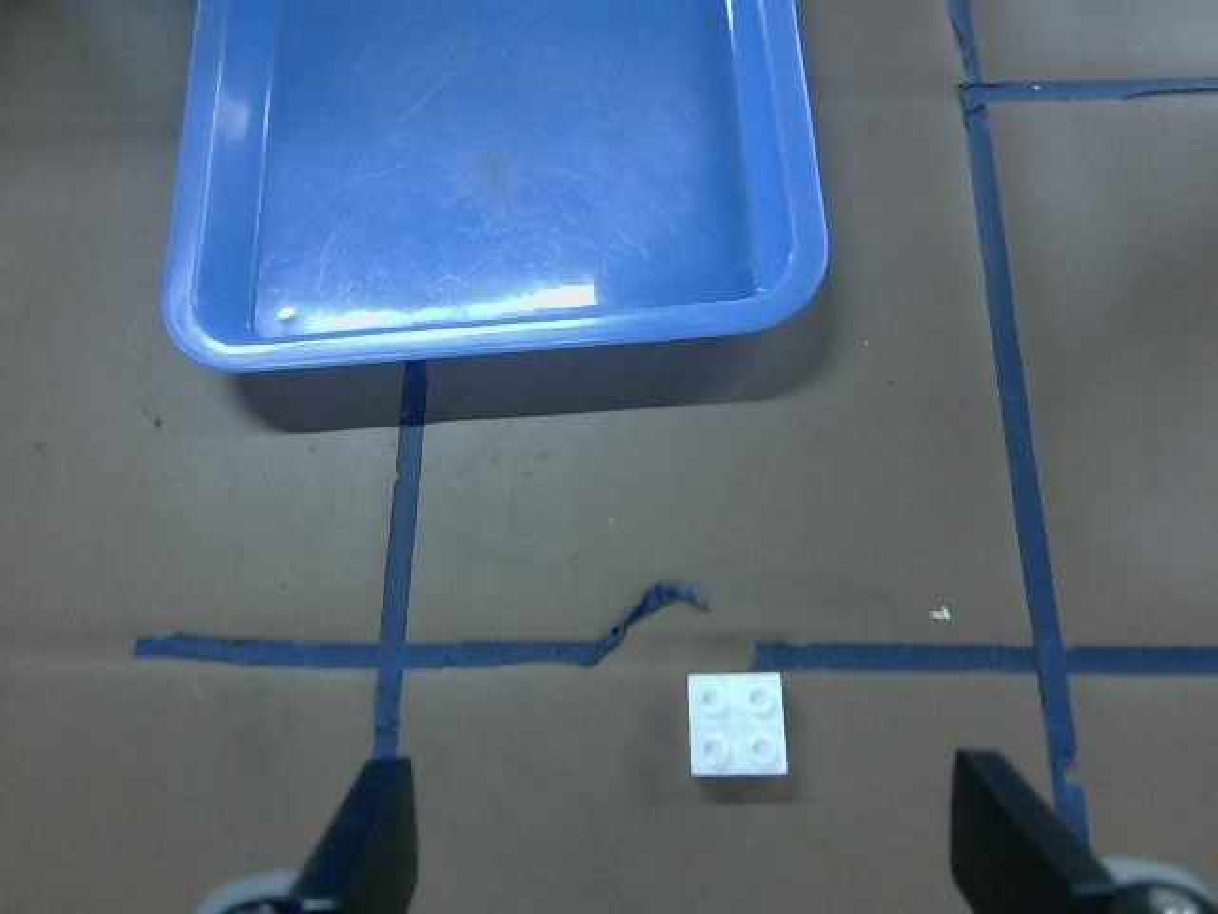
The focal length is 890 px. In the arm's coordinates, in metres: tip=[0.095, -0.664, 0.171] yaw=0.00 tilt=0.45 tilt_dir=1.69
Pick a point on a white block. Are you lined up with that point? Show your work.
White block: pixel (737, 732)
Going straight down, the gripper lands at: (676, 770)
Offset right in the image ≈ 0.021 m
Offset up in the image ≈ 0.012 m
Image right, in the arm's axes = (cos(yaw), sin(yaw)) = (cos(0.00), sin(0.00)) = (1.000, 0.000)
Image up, in the arm's axes = (-sin(yaw), cos(yaw)) = (0.000, 1.000)
Move = offset right × image right + offset up × image up = 0.021 × (1.000, 0.000) + 0.012 × (0.000, 1.000) = (0.021, 0.012) m
Target = tip + move = (0.095, -0.664) + (0.021, 0.012) = (0.116, -0.652) m
Distance to move = √(0.021² + 0.012²) = 0.024 m
Lined up (within 0.02 m)? 0.024 ≥ 0.02, so no
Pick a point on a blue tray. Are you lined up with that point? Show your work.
Blue tray: pixel (421, 179)
Going straight down, the gripper lands at: (676, 770)
Offset right in the image ≈ -0.104 m
Offset up in the image ≈ 0.251 m
Image right, in the arm's axes = (cos(yaw), sin(yaw)) = (cos(0.00), sin(0.00)) = (1.000, 0.000)
Image up, in the arm's axes = (-sin(yaw), cos(yaw)) = (0.000, 1.000)
Move = offset right × image right + offset up × image up = -0.104 × (1.000, 0.000) + 0.251 × (0.000, 1.000) = (-0.104, 0.251) m
Target = tip + move = (0.095, -0.664) + (-0.104, 0.251) = (-0.009, -0.413) m
Distance to move = √((-0.104)² + 0.251²) = 0.272 m
Lined up (within 0.02 m)? 0.272 ≥ 0.02, so no
